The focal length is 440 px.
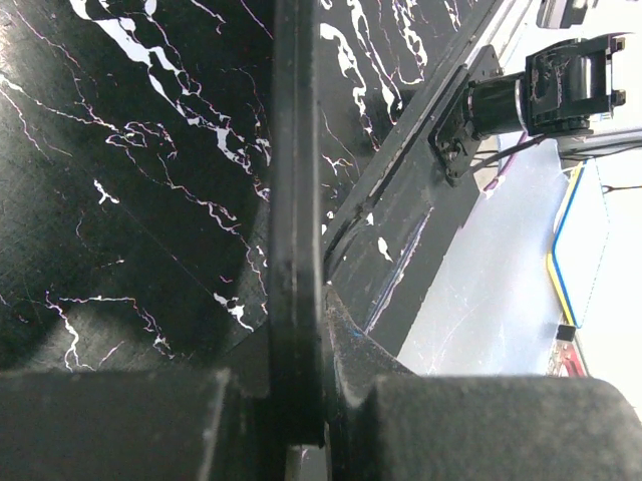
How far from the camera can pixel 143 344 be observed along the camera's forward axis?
0.238 meters

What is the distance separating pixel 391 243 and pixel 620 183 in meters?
3.034

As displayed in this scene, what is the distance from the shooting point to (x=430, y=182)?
1.490 feet

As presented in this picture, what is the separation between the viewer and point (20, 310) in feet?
0.644

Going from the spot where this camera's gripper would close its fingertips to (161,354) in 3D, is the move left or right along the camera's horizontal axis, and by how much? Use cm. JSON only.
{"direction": "left", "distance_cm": 8.8}

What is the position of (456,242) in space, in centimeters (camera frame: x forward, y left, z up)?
(49.2, -15.4, -0.2)

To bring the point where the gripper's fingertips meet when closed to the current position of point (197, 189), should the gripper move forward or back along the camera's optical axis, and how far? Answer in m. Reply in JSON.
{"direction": "forward", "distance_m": 0.111}

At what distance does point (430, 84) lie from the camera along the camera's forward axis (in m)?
0.452

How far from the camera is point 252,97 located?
28.9cm

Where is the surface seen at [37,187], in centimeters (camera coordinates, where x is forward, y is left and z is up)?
(20.1, 13.3, 2.5)

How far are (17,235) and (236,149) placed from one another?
13.2 centimetres

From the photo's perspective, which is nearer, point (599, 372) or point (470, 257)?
point (470, 257)

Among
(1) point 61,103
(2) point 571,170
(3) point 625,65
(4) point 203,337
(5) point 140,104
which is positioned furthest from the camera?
(2) point 571,170

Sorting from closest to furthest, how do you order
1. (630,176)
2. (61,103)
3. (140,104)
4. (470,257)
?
(61,103), (140,104), (470,257), (630,176)

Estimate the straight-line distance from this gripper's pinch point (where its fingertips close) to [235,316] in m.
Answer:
0.145

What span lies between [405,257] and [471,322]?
6.53 inches

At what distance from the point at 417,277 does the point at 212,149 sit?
25.0 centimetres

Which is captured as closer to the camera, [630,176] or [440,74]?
[440,74]

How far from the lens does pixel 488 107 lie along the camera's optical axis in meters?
0.470

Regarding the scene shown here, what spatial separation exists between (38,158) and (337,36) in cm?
24.3

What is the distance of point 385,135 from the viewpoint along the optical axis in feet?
1.304

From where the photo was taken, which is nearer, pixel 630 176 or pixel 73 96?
pixel 73 96

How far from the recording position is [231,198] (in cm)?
27.8

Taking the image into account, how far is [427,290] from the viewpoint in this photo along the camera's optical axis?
447 millimetres

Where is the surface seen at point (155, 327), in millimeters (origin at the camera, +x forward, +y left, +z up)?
(243, 93, -49)

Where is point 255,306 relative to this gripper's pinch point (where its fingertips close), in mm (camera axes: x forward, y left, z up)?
(144, 41, -25)

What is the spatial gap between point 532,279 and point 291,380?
2.263ft
